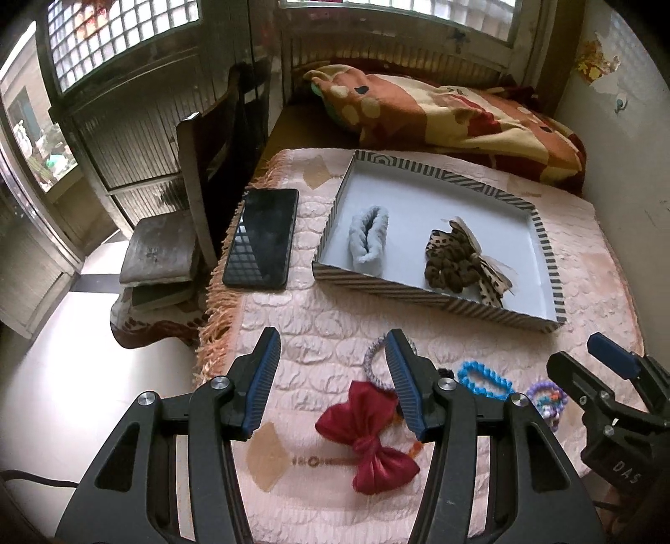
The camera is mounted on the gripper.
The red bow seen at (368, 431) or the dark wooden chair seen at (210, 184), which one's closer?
The red bow
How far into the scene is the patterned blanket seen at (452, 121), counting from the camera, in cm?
About 35 cm
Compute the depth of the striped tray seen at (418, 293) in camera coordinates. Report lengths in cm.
About 25 cm
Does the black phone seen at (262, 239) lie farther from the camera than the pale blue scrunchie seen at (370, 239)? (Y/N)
Y
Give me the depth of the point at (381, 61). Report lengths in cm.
About 48 cm
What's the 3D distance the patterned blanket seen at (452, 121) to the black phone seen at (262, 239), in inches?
About 14 in
